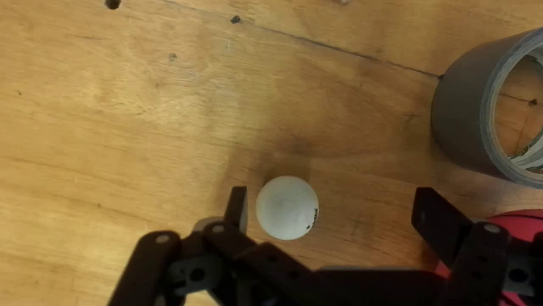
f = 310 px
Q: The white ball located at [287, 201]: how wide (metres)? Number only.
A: 0.038
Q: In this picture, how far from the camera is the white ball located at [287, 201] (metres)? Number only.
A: 0.188
